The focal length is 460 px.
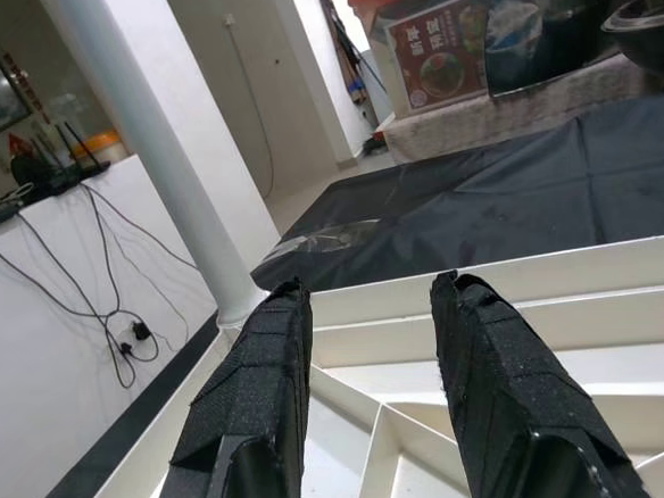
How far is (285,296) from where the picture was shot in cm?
9.4

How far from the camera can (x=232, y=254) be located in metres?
0.394

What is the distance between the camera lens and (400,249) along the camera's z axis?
1.579 feet

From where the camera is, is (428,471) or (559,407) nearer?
(559,407)

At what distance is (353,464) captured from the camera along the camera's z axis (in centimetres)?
25.6

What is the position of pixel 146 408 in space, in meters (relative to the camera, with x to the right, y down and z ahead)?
(-0.160, 0.137, 0.394)

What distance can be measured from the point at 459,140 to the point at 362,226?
53.8 cm

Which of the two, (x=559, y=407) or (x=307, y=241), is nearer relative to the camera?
(x=559, y=407)

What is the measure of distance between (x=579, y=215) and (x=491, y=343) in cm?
38.4

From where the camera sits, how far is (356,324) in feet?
1.051

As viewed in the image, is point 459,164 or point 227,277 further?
point 459,164

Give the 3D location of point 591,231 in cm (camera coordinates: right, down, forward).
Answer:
(21.3, -1.4, 37.5)

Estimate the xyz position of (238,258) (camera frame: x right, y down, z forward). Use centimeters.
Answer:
(-8.1, 0.9, 39.8)

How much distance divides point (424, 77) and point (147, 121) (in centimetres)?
81.0

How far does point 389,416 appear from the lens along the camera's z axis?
239 mm

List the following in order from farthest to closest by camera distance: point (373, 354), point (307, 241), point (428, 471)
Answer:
point (307, 241)
point (373, 354)
point (428, 471)

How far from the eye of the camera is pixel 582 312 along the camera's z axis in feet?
0.814

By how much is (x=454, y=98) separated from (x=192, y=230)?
0.822 metres

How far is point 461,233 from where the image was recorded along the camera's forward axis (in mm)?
458

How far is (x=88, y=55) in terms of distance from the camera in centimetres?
32.5

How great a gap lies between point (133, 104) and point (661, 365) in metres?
0.368

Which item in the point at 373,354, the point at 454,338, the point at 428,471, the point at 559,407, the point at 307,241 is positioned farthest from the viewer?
the point at 307,241

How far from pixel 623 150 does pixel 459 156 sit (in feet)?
0.774
